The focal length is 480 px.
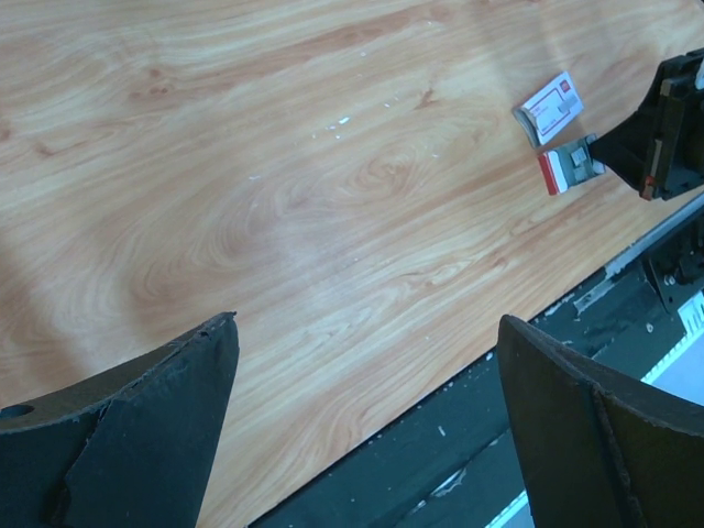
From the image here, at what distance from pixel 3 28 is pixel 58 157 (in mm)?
74

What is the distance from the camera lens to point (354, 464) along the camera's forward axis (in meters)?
0.333

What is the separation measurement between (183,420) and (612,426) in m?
0.087

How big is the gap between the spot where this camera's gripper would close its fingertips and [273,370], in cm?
18.4

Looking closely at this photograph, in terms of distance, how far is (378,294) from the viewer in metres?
0.348

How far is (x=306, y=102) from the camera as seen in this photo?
13.09 inches

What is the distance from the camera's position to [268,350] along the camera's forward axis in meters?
0.316

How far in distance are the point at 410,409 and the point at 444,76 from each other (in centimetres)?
26.3

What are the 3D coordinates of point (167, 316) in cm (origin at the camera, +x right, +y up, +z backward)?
(-11.2, -3.2, -29.3)

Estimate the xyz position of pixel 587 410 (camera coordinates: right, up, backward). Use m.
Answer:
(0.044, -0.027, -0.086)

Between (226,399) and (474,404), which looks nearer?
(226,399)

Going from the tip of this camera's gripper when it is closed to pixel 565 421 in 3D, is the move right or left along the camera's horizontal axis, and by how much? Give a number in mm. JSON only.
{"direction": "right", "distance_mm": 40}

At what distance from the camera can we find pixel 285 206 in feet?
1.063

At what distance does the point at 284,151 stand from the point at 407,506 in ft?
0.884

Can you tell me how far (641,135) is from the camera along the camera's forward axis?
1.205 feet

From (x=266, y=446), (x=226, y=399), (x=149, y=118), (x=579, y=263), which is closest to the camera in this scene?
(x=226, y=399)

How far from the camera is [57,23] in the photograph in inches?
10.87

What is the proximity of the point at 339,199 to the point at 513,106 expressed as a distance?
186 millimetres

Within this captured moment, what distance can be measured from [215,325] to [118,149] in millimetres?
203

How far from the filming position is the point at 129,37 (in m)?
0.290

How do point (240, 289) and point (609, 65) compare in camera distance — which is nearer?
point (240, 289)

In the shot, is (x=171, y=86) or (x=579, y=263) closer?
(x=171, y=86)

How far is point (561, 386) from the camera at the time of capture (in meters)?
0.097

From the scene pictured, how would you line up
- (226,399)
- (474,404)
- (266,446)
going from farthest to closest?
1. (474,404)
2. (266,446)
3. (226,399)

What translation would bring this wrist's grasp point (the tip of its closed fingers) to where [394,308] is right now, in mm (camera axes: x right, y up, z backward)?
(27, -14, -204)

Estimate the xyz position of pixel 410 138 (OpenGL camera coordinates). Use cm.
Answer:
(4.5, 9.7, -36.4)

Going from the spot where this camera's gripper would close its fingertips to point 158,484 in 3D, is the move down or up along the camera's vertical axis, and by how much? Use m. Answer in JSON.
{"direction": "down", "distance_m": 0.025}
